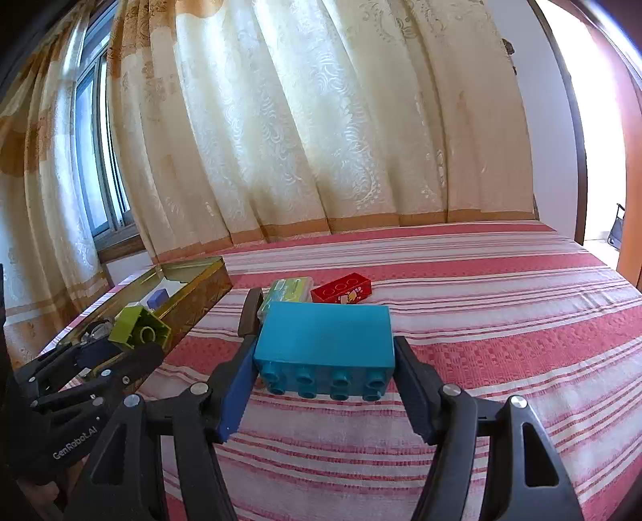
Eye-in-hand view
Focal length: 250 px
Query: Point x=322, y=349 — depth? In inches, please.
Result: Estimated at 4.2in.
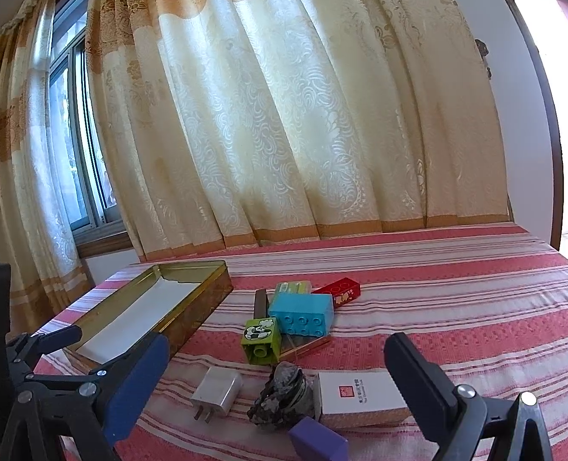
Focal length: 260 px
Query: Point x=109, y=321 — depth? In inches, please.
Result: Estimated at 15.0in.
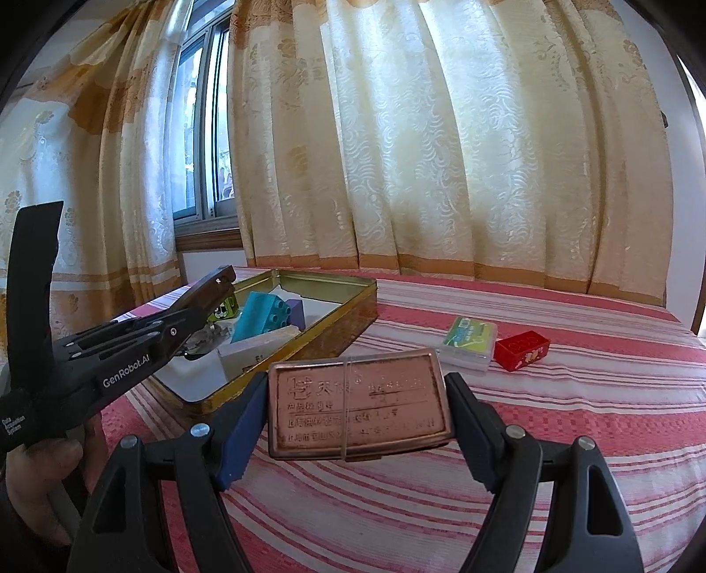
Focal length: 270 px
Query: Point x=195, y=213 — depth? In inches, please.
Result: Estimated at 35.6in.
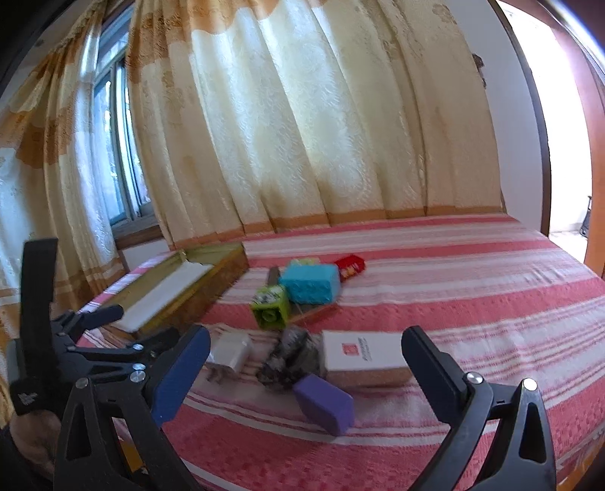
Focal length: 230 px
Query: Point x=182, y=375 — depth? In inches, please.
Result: Estimated at 2.9in.
